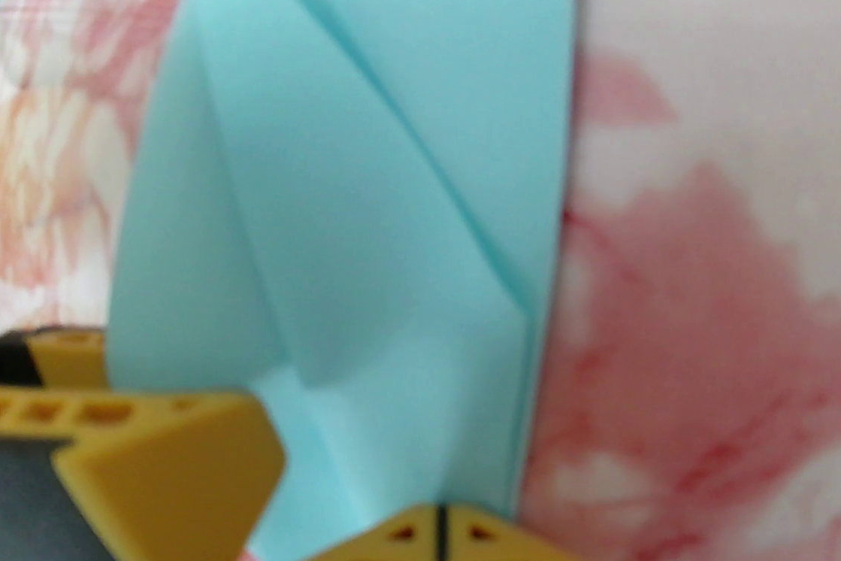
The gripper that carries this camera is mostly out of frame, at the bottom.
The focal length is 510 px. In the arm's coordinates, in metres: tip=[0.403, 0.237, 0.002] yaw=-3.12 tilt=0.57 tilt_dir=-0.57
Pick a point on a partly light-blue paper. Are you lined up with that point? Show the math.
Partly light-blue paper: at (338, 241)
Going straight down, the gripper lands at: (469, 532)
Offset right in the picture ≈ -0.022 m
Offset up in the picture ≈ 0.057 m
Picture right, in the arm's axes = (cos(yaw), sin(yaw)) = (cos(-3.12), sin(-3.12)) = (-1.000, -0.022)
Picture up, in the arm's axes = (-sin(yaw), cos(yaw)) = (0.022, -1.000)
Move = offset right · picture right + offset up · picture up = -0.022 · (-1.000, -0.022) + 0.057 · (0.022, -1.000) = (0.023, -0.057) m
Goal = tip + move = (0.403, 0.237) + (0.023, -0.057) = (0.426, 0.180) m
Length of the move = √(0.023² + (-0.057)²) = 0.061 m
Lined up (within 0.02 m)? 0.061 ≥ 0.02, so no
